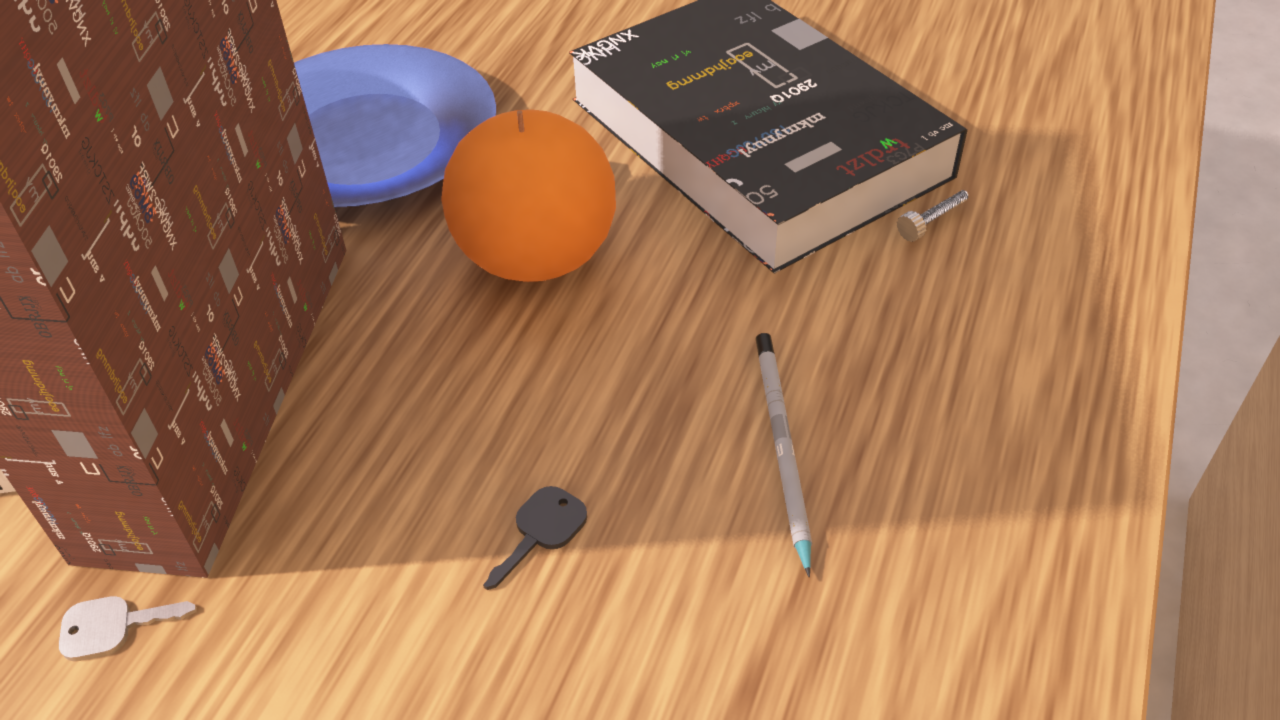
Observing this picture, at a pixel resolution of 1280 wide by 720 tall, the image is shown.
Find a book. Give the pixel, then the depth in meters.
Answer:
(766, 124), 0.600 meters

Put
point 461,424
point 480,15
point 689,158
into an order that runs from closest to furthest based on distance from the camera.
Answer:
point 461,424 < point 689,158 < point 480,15

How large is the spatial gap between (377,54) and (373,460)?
29.4 centimetres

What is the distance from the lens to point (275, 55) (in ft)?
1.60

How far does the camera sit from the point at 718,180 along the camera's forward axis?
0.58 metres

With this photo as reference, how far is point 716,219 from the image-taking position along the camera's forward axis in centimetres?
59.7

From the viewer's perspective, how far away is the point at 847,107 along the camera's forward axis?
1.995 ft

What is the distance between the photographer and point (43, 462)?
0.41 metres

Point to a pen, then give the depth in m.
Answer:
[784, 450], 0.487 m

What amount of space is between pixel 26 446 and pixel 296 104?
190 millimetres

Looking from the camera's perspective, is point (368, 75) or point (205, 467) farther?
point (368, 75)

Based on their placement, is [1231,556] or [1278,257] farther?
[1278,257]

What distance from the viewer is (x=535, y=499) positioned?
1.566 ft

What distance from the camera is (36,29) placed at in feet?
1.08

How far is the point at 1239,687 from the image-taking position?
0.93 metres

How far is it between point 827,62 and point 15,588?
0.47 m

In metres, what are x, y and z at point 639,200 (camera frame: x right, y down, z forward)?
(0.000, -0.084, 0.611)

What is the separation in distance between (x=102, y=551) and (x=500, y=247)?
20.6 cm

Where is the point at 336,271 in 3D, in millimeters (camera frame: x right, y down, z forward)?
(-151, -44, 576)
